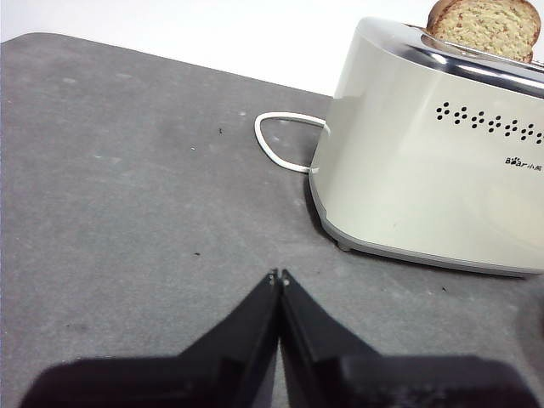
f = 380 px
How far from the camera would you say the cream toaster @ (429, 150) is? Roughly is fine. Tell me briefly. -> Depth: 29 centimetres.
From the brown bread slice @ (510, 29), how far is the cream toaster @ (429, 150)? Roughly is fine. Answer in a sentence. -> The distance is about 16 centimetres.
